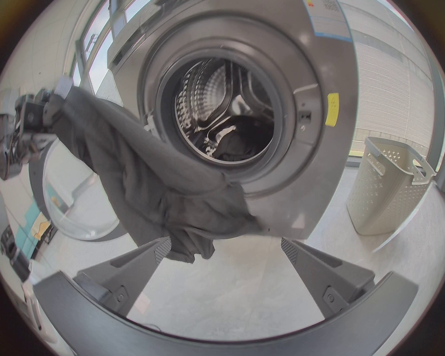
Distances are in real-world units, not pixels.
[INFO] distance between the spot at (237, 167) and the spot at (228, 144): 11.0 centimetres
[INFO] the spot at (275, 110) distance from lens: 18.3 centimetres
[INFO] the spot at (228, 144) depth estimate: 42.9 centimetres
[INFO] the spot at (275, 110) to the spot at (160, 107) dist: 27.2 centimetres
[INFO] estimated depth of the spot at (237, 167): 36.7 centimetres
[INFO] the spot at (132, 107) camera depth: 28.5 centimetres
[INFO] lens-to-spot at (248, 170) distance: 30.0 centimetres
